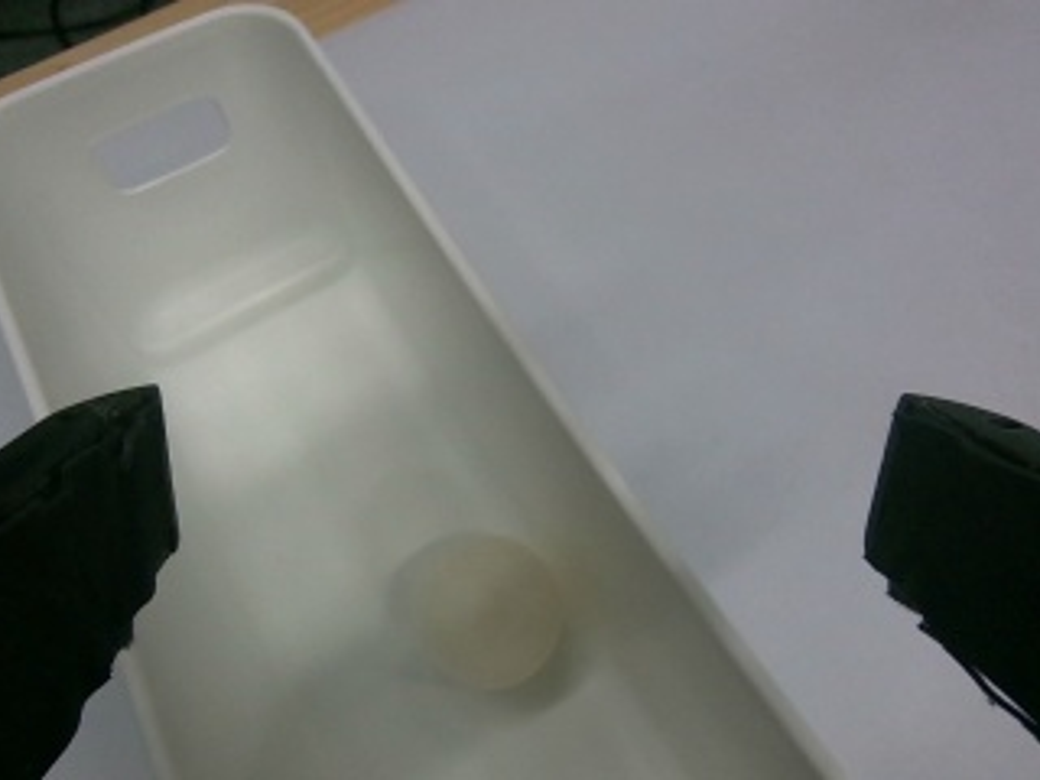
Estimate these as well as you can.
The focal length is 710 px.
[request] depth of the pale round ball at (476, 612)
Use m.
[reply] Approximately 0.212 m.
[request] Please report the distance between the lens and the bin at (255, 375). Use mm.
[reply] Approximately 251 mm.
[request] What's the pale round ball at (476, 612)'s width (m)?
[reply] Approximately 0.045 m.
